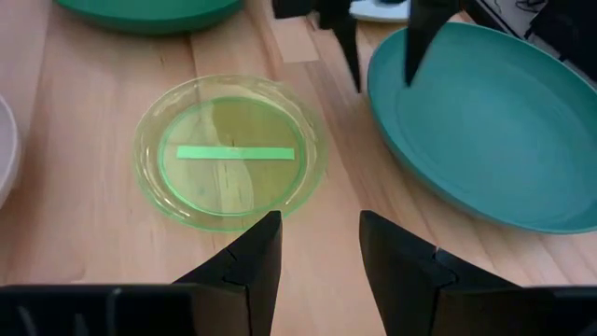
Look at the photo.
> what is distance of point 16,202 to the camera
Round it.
21 centimeters
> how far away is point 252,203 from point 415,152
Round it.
16 centimeters
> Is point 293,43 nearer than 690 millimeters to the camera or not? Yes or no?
yes
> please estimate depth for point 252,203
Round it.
24 centimeters
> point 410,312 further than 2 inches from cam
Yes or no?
yes
